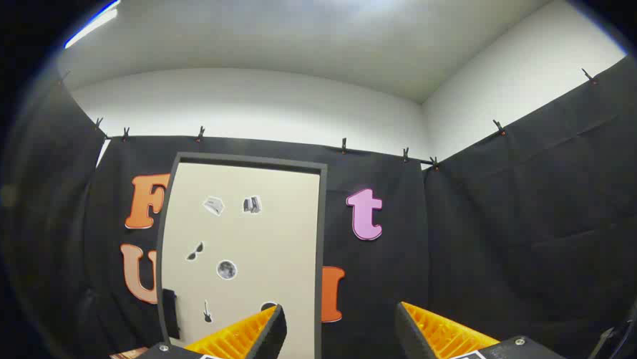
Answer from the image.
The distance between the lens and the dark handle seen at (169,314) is 32.6cm.
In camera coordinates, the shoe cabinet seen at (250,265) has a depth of 41.8cm.
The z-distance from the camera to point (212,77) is 187.8cm.
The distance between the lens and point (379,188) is 117.4cm.
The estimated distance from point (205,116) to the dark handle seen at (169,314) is 171.3cm.
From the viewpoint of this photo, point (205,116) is 166.6cm away.
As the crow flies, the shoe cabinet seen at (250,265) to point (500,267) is 84.4cm.
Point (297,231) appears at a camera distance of 46.4cm.
